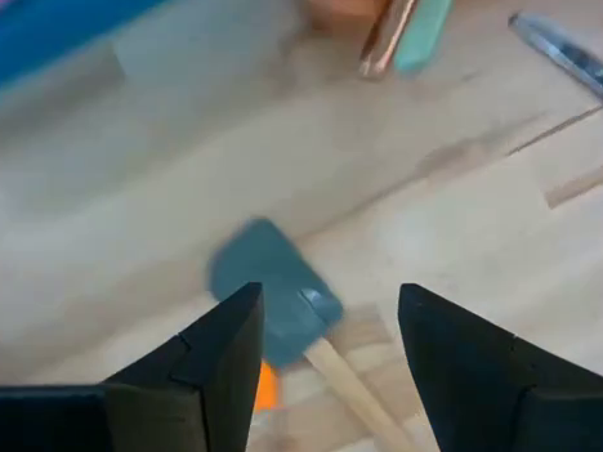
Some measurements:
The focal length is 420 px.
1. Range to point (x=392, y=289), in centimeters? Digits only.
27.7
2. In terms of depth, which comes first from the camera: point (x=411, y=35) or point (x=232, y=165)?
point (x=411, y=35)
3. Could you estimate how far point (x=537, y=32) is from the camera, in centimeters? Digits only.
26.4
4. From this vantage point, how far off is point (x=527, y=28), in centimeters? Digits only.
26.4
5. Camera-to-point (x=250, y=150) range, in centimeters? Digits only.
27.0
